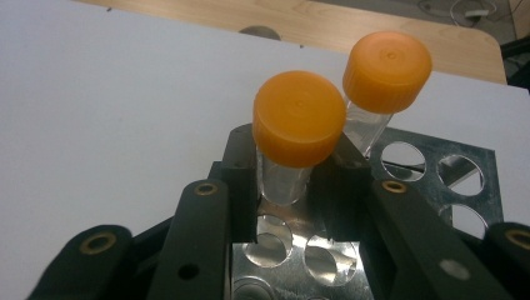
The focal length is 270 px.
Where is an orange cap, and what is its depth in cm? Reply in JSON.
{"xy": [299, 103], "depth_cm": 5.9}
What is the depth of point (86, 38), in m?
0.26
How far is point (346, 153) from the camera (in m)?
0.08
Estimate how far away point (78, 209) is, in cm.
17.9
